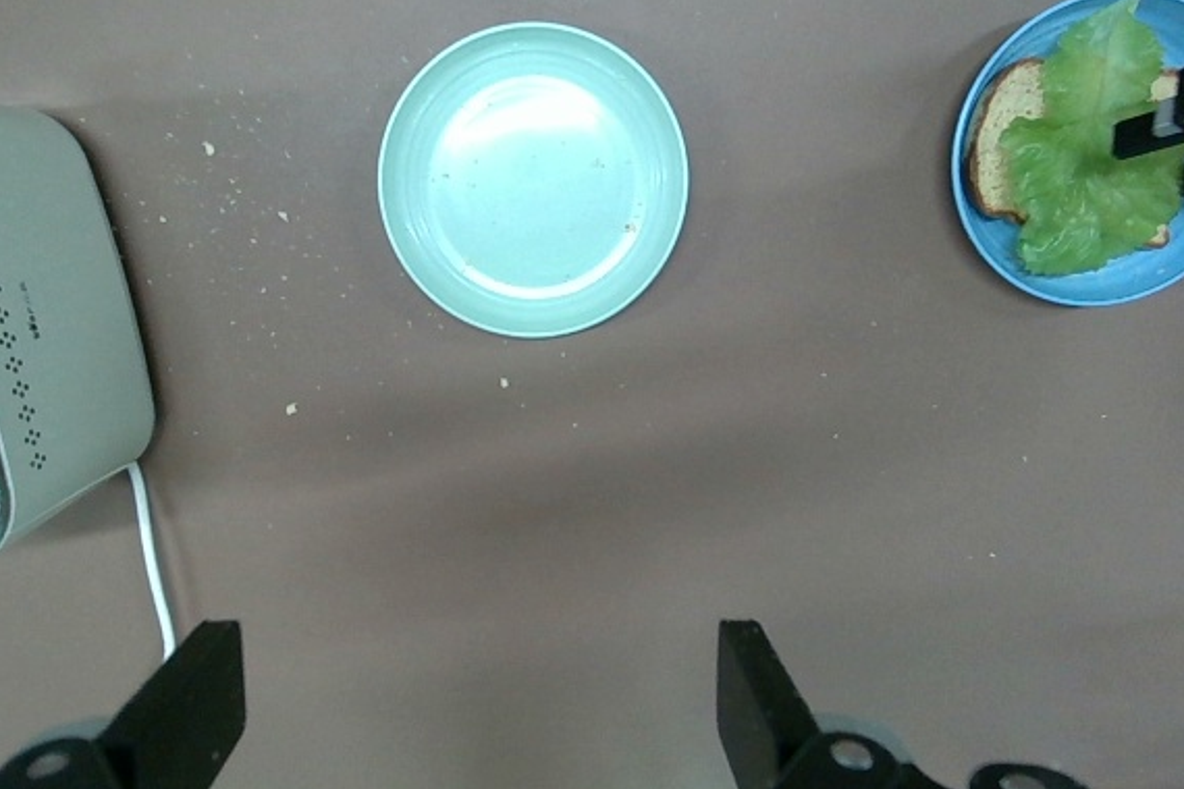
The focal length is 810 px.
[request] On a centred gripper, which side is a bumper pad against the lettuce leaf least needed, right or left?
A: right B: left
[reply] B: left
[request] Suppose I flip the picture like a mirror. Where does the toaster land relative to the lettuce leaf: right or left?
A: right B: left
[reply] A: right
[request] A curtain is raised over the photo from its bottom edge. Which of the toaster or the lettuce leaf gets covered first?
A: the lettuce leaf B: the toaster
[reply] B: the toaster
